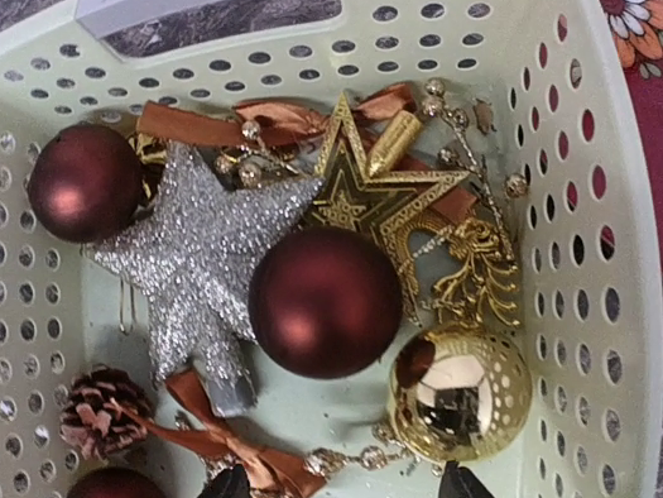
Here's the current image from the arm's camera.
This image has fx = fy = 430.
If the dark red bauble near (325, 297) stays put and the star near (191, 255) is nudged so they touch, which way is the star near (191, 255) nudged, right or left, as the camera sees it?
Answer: right
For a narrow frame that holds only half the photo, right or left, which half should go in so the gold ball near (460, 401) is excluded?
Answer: left
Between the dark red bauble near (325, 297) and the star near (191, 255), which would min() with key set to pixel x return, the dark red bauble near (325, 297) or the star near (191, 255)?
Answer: the star
